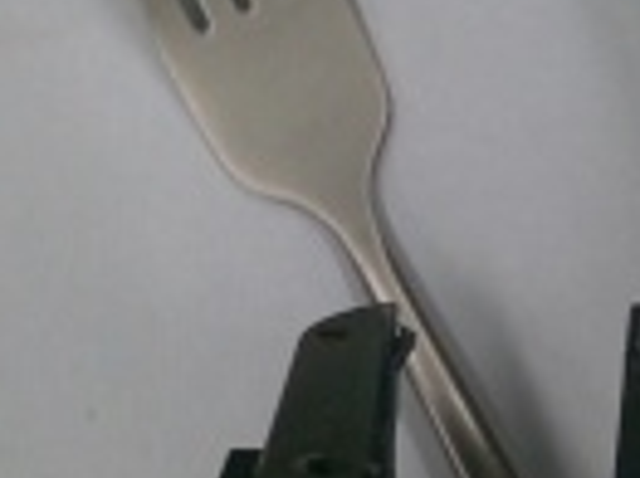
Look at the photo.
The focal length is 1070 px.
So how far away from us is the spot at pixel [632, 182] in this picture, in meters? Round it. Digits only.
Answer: 0.13
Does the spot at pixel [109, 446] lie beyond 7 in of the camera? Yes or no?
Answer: No
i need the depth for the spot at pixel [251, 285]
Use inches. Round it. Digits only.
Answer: 5
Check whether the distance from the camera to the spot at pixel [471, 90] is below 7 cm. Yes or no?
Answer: No
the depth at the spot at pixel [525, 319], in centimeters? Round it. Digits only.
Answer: 13
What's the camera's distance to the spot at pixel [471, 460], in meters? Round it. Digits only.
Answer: 0.12
